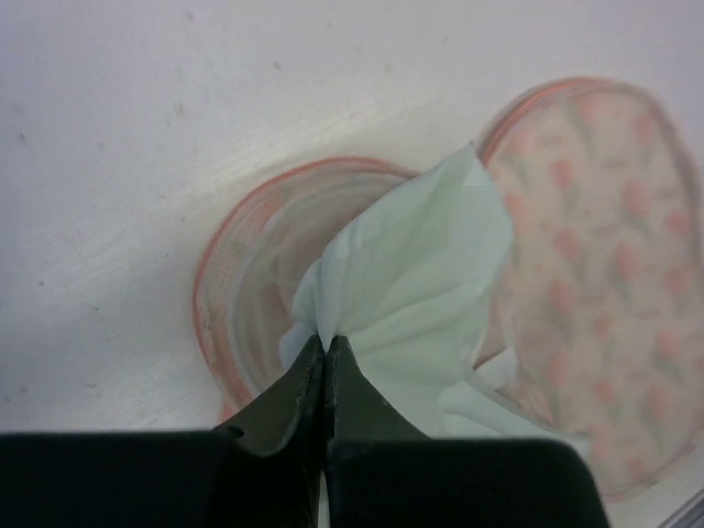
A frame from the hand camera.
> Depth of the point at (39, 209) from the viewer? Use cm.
21.3
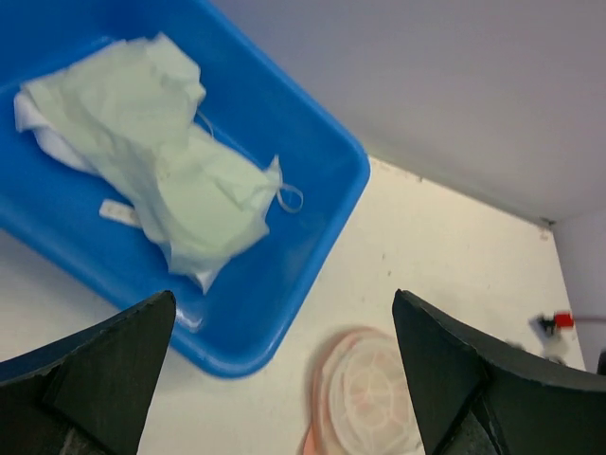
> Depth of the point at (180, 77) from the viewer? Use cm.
42.3
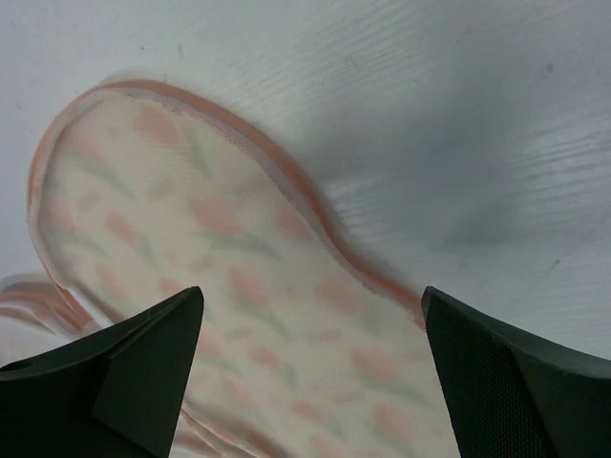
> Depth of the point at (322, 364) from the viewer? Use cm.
22.5
